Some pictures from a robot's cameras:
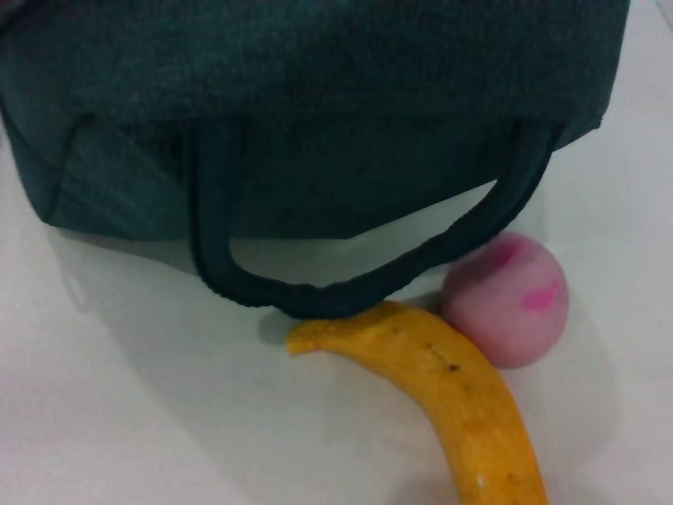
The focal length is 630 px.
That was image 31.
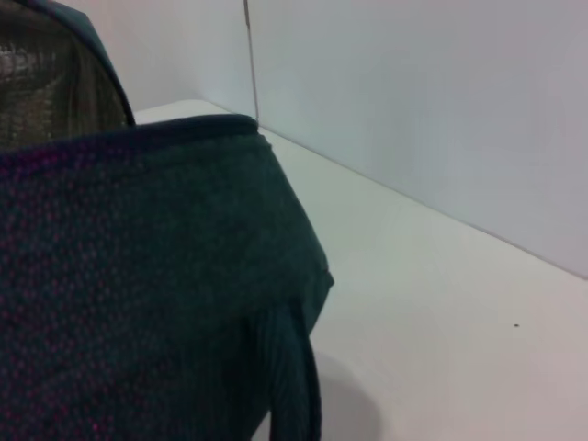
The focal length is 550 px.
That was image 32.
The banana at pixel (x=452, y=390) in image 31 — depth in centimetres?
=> It's 27.7 cm away.
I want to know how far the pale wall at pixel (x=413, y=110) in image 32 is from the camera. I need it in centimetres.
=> 42.0 cm, roughly.
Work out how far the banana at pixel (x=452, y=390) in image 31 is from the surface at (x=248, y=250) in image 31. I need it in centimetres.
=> I get 12.1 cm.
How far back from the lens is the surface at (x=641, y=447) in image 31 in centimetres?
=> Approximately 32.0 cm.
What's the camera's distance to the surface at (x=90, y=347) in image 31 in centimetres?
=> 27.7 cm.
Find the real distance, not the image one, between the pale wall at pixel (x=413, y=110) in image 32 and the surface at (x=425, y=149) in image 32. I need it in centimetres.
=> Approximately 3.1 cm.
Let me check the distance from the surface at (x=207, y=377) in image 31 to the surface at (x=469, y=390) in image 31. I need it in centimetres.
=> Around 11.5 cm.
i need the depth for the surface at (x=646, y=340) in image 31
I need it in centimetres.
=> The surface at (x=646, y=340) in image 31 sits about 35.4 cm away.
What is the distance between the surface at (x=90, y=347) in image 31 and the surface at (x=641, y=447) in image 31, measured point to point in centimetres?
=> About 26.7 cm apart.
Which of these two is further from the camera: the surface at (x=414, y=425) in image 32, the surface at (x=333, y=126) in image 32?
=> The surface at (x=333, y=126) in image 32 sits farther back.
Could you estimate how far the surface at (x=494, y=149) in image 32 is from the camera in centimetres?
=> 37.8 cm or so.
